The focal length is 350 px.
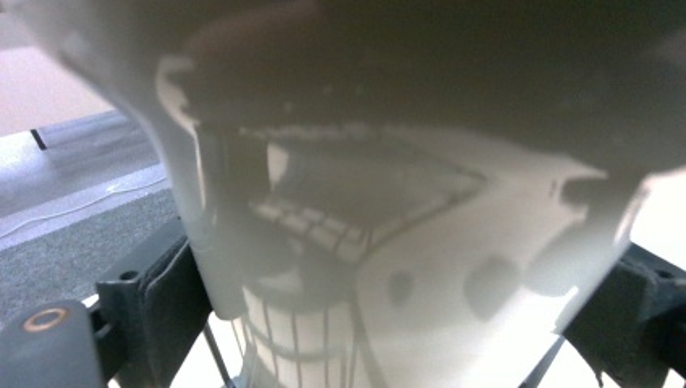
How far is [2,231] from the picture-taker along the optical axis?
3.909ft

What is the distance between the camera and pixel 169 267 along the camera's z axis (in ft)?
0.23

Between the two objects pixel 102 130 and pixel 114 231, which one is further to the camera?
pixel 102 130

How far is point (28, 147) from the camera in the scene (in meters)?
1.62

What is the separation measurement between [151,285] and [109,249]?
4.313 ft

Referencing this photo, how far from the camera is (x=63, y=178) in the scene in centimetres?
143.8

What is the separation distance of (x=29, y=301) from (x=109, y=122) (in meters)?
1.16

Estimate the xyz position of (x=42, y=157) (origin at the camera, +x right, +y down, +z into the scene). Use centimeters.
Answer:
(-134.5, -16.5, 156.0)

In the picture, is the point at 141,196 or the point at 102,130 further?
the point at 102,130

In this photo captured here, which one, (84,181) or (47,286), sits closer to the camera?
(47,286)

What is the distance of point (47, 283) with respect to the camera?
103.1cm

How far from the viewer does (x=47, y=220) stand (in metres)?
1.24

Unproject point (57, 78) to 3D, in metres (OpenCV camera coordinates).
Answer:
(-0.889, -0.361, 1.083)

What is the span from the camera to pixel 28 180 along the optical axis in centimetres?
142.3

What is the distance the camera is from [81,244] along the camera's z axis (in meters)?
1.16

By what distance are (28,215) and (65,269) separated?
1.209 ft

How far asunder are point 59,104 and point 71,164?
0.51 metres

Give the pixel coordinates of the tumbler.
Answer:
[421, 267]
